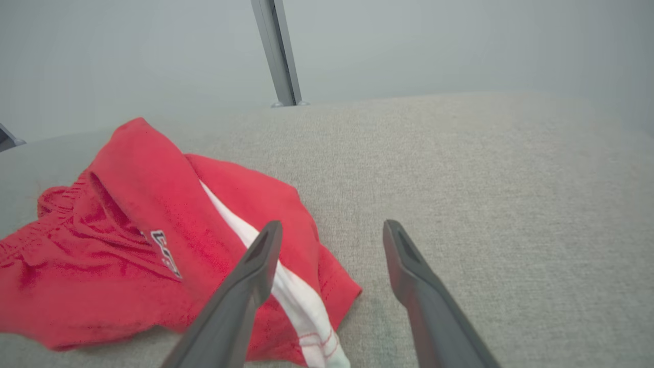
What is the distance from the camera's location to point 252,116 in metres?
0.353

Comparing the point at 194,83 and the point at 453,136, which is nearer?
the point at 453,136

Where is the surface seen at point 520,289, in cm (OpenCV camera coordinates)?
(11.0, 4.9, 14.0)

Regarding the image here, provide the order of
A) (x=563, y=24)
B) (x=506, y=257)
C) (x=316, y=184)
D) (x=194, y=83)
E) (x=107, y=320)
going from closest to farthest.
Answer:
(x=107, y=320), (x=506, y=257), (x=316, y=184), (x=563, y=24), (x=194, y=83)

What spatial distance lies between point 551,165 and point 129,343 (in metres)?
0.335

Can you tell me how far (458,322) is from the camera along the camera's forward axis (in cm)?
6.3

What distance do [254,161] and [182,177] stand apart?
113 mm

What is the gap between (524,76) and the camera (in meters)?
0.570

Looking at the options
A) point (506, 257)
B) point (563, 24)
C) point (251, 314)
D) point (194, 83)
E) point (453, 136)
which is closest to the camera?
point (251, 314)

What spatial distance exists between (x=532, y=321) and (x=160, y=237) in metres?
0.197

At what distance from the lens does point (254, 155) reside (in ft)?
0.869

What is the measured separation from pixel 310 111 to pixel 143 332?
0.293 metres

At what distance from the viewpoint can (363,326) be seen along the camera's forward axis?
13.6 centimetres

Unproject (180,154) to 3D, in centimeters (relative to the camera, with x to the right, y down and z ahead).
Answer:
(-9.6, -3.2, 16.5)

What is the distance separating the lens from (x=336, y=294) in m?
0.133

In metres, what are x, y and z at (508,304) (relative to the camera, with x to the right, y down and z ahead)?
(0.100, 0.056, 0.135)

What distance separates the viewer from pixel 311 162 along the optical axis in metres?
0.242

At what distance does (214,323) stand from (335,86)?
26.30 inches

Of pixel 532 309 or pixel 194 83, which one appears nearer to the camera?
pixel 532 309

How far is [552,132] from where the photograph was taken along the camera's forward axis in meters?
0.244

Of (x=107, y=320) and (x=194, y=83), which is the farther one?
(x=194, y=83)

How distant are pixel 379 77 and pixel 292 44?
22.0cm

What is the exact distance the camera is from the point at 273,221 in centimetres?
10.2
